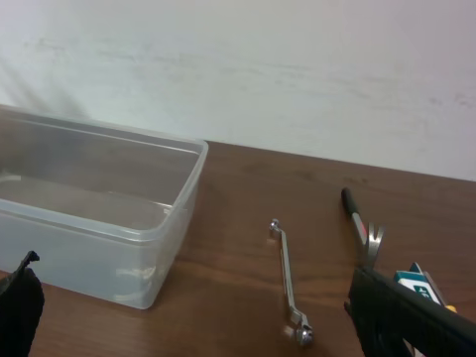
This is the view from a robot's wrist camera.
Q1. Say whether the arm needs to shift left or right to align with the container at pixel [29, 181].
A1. From what I can see, left.

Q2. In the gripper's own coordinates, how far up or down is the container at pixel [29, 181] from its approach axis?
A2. The gripper should go 124 millimeters down.

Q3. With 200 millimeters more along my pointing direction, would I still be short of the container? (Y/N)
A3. Y.

